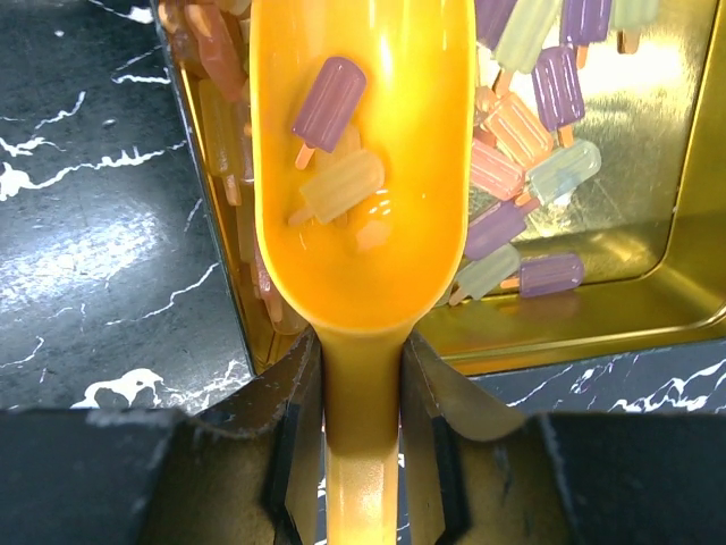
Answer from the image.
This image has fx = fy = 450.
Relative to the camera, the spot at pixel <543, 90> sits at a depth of 16 centimeters.
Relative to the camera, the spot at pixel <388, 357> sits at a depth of 12 centimeters.
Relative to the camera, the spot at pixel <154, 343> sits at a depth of 18 centimeters.
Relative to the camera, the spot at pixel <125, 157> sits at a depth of 16 centimeters.
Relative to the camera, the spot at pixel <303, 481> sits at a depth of 9 centimeters.
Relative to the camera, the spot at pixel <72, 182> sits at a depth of 16 centimeters.
